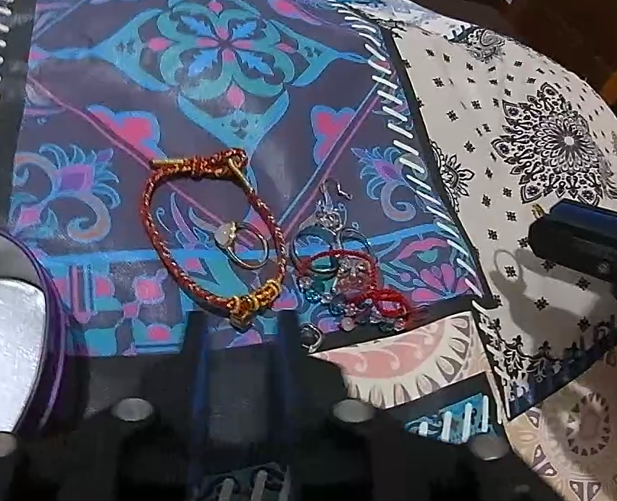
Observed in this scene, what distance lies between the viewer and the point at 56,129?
14.9 centimetres

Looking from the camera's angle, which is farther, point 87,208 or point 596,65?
point 596,65

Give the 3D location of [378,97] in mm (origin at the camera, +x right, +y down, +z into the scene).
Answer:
(38, -79, 223)

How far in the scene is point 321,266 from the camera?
0.561ft

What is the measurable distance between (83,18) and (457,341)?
21.8 centimetres

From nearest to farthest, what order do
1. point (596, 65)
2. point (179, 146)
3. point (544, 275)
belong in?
point (179, 146) < point (544, 275) < point (596, 65)

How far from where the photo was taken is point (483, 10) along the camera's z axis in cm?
179.1

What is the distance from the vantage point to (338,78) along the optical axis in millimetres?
213

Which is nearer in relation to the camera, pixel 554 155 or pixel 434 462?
pixel 434 462

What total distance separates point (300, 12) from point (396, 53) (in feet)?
0.199

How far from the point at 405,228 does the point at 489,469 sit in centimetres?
13.6

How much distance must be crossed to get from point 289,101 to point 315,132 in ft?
0.060

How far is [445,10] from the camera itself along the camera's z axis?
1.618 m

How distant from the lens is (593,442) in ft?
0.516

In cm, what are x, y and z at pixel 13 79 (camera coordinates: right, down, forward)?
(-12.5, -7.2, 14.9)

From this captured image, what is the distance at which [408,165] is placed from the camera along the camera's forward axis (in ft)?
0.708

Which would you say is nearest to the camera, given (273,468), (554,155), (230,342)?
(273,468)

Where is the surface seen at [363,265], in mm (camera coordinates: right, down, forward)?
(22, 6, 177)

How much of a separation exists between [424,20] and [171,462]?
386 mm

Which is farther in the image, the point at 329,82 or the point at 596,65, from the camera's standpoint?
the point at 596,65

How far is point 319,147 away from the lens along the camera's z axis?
0.637 feet

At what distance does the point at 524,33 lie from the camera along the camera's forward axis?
174.8 cm
